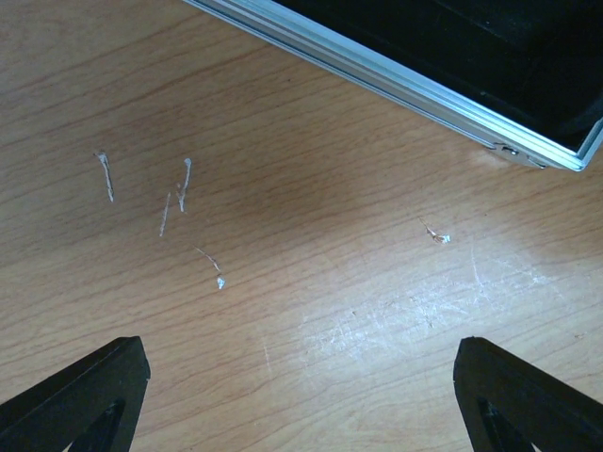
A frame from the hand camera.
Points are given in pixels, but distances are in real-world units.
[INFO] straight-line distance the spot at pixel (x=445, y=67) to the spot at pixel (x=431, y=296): 88 millimeters
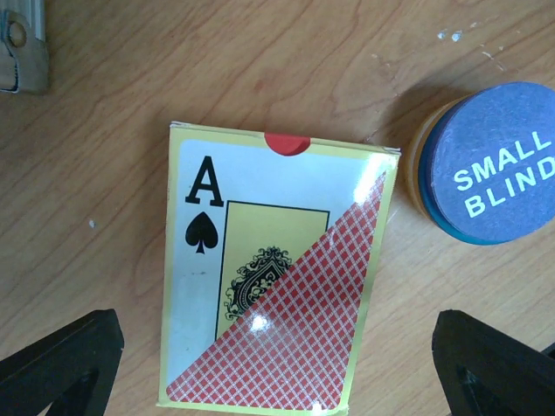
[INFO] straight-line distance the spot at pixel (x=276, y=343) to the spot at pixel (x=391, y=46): 103 millimeters
